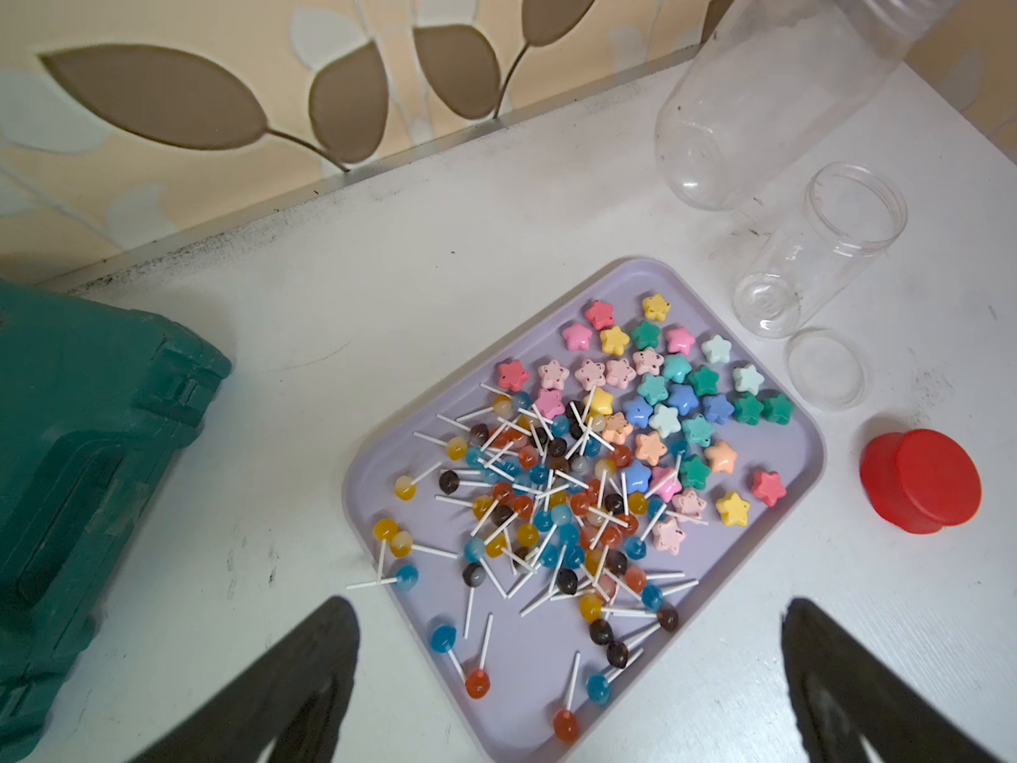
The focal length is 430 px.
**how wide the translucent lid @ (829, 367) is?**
2.8 inches.

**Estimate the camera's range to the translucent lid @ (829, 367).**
14.2 inches.

